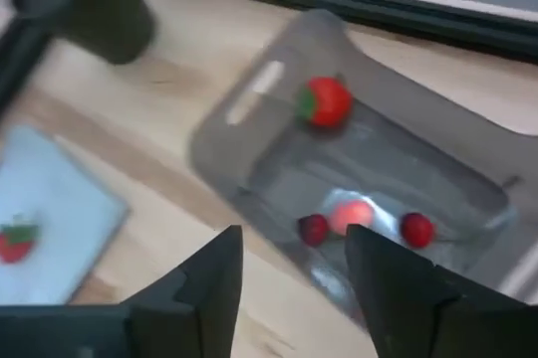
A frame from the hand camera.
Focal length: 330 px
Question: From this photo, how wide is the bright red round fruit at pixel (416,229)? Answer in mm.
Answer: 24mm.

Question: Looking at the small red strawberry at pixel (313,224), how wide is it? Answer in mm.
Answer: 23mm.

Question: Camera-to-bright red round fruit at pixel (416,229) range? Answer in mm.
Answer: 210mm.

